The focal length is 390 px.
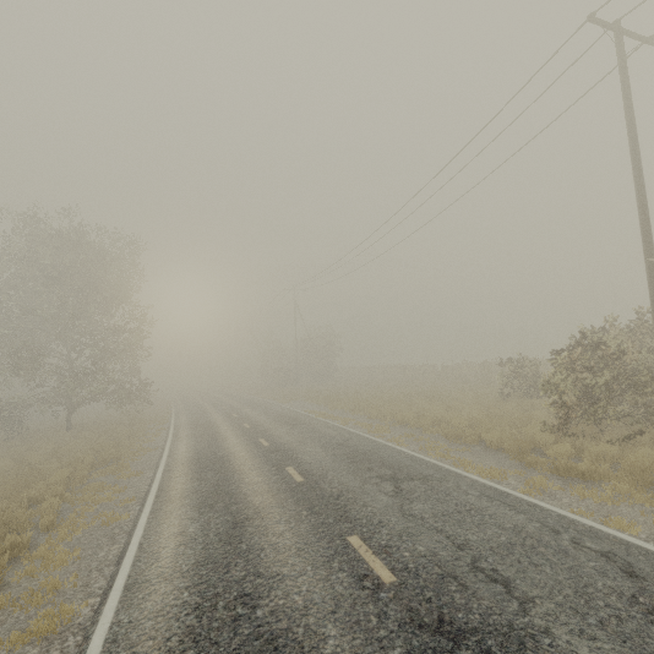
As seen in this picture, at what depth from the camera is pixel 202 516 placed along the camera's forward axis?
8560 millimetres

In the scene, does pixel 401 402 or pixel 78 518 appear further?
pixel 401 402

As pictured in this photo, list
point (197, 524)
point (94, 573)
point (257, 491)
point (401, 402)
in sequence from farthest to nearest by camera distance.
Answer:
1. point (401, 402)
2. point (257, 491)
3. point (197, 524)
4. point (94, 573)

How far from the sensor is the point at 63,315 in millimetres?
24023

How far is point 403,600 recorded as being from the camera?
4.79m

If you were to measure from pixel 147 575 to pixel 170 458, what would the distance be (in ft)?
29.7

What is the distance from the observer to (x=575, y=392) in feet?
36.9

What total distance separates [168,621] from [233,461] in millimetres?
7937

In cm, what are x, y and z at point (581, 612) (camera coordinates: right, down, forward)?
(278, 313, 423)

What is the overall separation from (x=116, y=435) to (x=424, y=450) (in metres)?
17.3

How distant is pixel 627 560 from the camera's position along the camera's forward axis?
5.15 meters

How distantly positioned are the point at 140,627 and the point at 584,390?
39.4ft

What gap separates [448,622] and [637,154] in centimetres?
1295

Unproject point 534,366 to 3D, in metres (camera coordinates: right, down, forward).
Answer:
(9.96, 1.96, 18.48)

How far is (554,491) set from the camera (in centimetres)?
810

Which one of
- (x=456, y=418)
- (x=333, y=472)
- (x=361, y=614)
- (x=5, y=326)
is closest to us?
(x=361, y=614)

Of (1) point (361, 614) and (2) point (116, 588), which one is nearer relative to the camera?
(1) point (361, 614)

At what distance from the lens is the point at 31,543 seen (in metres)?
8.88

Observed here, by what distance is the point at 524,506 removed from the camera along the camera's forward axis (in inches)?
283

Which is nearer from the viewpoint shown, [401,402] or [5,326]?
[401,402]

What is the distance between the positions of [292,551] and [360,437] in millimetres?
8379

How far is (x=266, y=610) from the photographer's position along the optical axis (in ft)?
16.4

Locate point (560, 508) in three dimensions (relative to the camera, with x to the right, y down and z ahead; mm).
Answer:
(4231, 3312, 6999)
